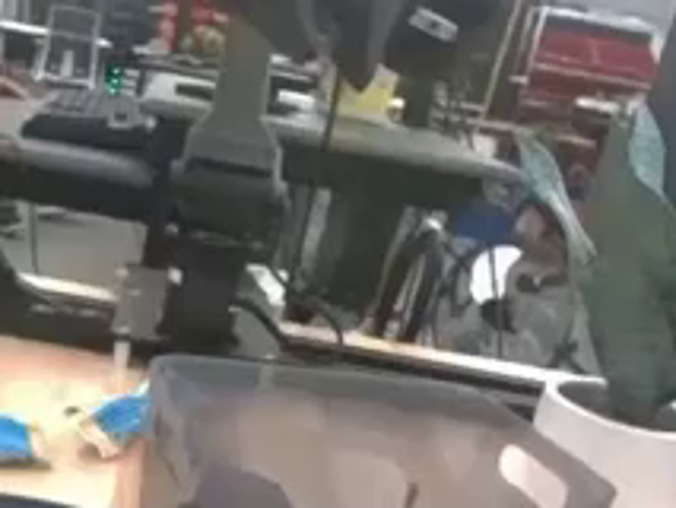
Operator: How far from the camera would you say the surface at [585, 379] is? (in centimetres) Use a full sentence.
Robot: From the viewpoint of this photo, the surface at [585, 379] is 66.8 cm away.
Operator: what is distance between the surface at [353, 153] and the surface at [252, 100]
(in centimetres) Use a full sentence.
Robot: The straight-line distance between the surface at [353, 153] and the surface at [252, 100] is 48.8 cm.
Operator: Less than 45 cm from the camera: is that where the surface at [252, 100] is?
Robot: No.
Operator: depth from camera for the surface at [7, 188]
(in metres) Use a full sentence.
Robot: From the viewpoint of this photo, the surface at [7, 188] is 1.183 m away.
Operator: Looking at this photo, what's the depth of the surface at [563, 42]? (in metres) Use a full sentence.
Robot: The surface at [563, 42] is at a depth of 4.746 m.
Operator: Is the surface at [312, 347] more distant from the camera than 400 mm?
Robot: Yes.
